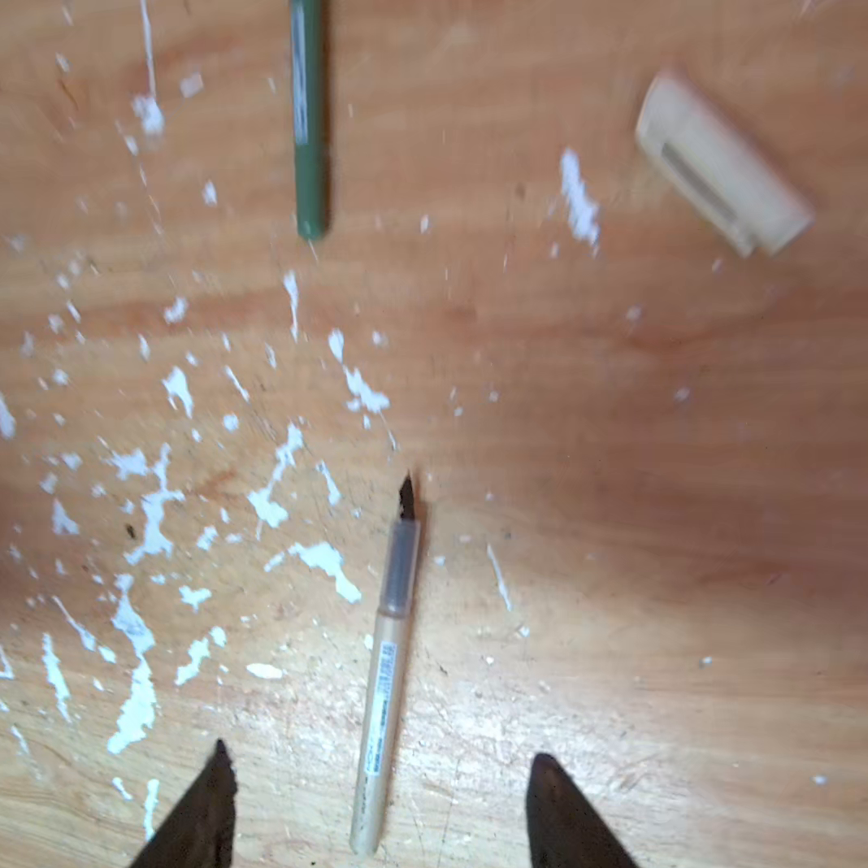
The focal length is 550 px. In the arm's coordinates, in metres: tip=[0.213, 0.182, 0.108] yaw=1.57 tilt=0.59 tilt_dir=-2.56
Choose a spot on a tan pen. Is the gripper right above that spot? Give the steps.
Tan pen: pixel (384, 675)
Spot straight below the gripper: (473, 637)
Gap right in the image ≈ -0.030 m
Gap up in the image ≈ -0.014 m
Image right, in the arm's axes = (cos(yaw), sin(yaw)) = (cos(1.57), sin(1.57)) = (0.001, 1.000)
Image up, in the arm's axes = (-sin(yaw), cos(yaw)) = (-1.000, 0.001)
Move = gap right · image right + gap up · image up = -0.030 · (0.001, 1.000) + (-0.014) · (-1.000, 0.001) = (0.014, -0.030) m
Target = tip + move = (0.213, 0.182) + (0.014, -0.030) = (0.227, 0.152) m
Distance to move = √(0.014² + (-0.030)²) = 0.033 m
Lined up (within 0.02 m)? 0.033 ≥ 0.02, so no
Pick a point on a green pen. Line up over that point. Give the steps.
Green pen: pixel (309, 119)
Spot straight below the gripper: (473, 637)
Gap right in the image ≈ -0.055 m
Gap up in the image ≈ 0.168 m
Image right, in the arm's axes = (cos(yaw), sin(yaw)) = (cos(1.57), sin(1.57)) = (0.001, 1.000)
Image up, in the arm's axes = (-sin(yaw), cos(yaw)) = (-1.000, 0.001)
Move = gap right · image right + gap up · image up = -0.055 · (0.001, 1.000) + 0.168 · (-1.000, 0.001) = (-0.168, -0.055) m
Target = tip + move = (0.213, 0.182) + (-0.168, -0.055) = (0.045, 0.127) m
Distance to move = √((-0.168)² + (-0.055)²) = 0.177 m
Already lined up (within 0.02 m)? 0.177 ≥ 0.02, so no
